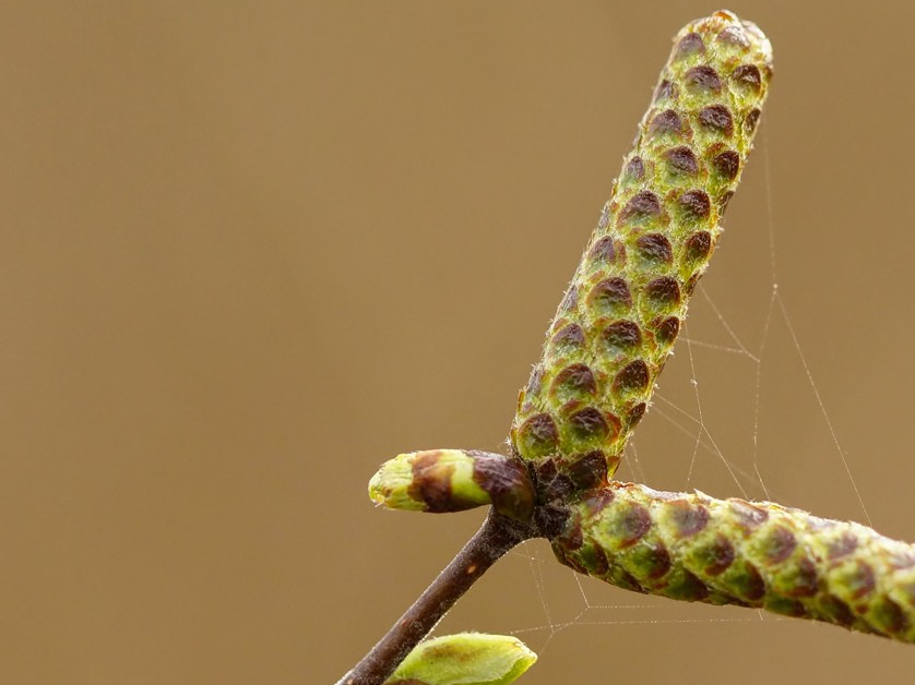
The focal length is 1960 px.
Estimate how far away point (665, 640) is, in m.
0.099
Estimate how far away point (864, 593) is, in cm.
3.1
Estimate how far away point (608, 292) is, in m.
0.034
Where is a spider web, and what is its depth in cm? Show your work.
Pixel: (701, 434)
Opposite edges: (541, 649), (769, 131)
Size in pixels = sqrt((769 - 541)**2 + (649 - 131)**2) = 566 px
Real size ~ 2.8 cm
Depth = focal length * real size / size in pixels = 1960 * 2.8 / 566 = 9.7 cm
